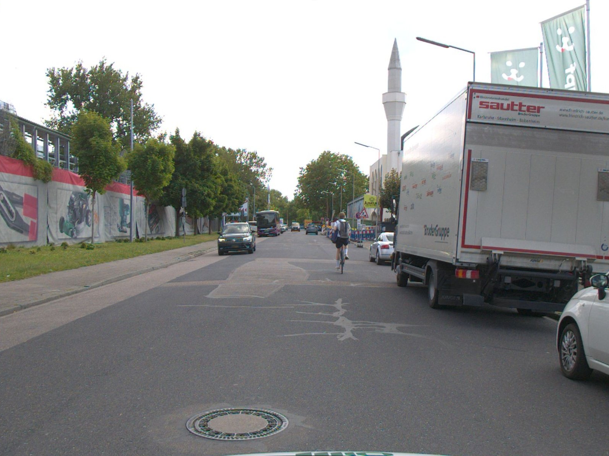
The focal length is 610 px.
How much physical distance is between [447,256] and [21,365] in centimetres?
662

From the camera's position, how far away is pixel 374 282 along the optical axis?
16416 mm

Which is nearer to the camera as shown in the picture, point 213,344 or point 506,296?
point 213,344

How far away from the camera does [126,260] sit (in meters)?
26.3

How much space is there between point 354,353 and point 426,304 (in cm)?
535

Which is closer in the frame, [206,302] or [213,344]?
[213,344]

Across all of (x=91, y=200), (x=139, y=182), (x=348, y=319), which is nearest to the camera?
(x=348, y=319)

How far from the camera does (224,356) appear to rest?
22.8ft

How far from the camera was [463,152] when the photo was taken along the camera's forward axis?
9716 mm

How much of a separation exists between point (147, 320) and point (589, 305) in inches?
256

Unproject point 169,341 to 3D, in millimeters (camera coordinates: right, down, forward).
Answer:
(-1747, 1404, 7960)

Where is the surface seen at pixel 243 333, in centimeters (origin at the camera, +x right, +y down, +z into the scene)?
(-84, 139, 846)

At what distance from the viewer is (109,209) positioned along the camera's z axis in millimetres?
41389

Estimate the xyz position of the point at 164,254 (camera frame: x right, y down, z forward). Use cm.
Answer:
(-724, 129, 3189)

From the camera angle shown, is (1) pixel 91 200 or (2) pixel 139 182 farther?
(2) pixel 139 182

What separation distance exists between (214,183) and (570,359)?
49.3 meters

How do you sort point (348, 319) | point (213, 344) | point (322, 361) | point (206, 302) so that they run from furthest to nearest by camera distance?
point (206, 302), point (348, 319), point (213, 344), point (322, 361)

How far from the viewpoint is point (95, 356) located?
22.8ft

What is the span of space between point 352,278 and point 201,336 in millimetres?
9500

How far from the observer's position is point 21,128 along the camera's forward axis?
100 ft

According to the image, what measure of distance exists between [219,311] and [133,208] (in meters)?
35.7

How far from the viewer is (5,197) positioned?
27235 millimetres

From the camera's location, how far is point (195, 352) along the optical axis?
284 inches
